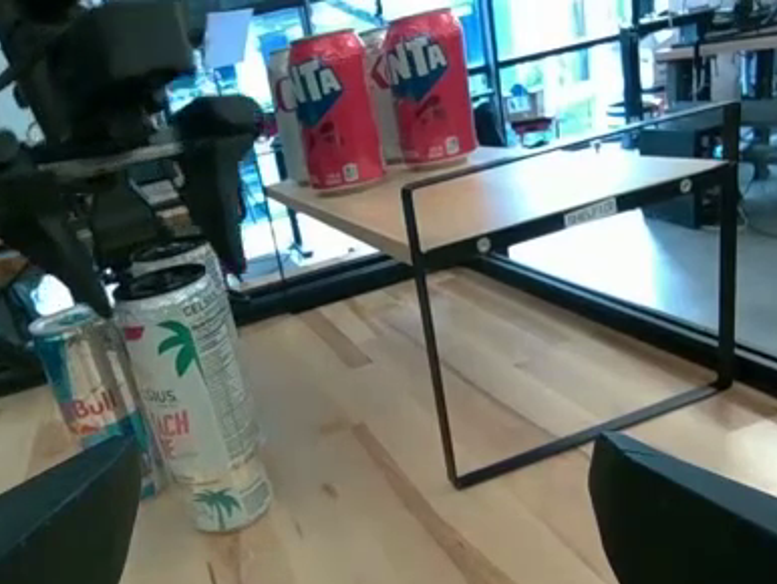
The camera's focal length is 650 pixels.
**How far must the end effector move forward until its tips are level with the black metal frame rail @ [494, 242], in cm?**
23.5 centimetres

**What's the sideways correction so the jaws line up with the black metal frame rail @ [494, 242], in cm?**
Right 8.3 centimetres

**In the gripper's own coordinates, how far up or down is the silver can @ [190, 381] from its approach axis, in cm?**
Down 8.2 centimetres

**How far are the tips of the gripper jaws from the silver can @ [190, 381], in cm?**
25.8 centimetres

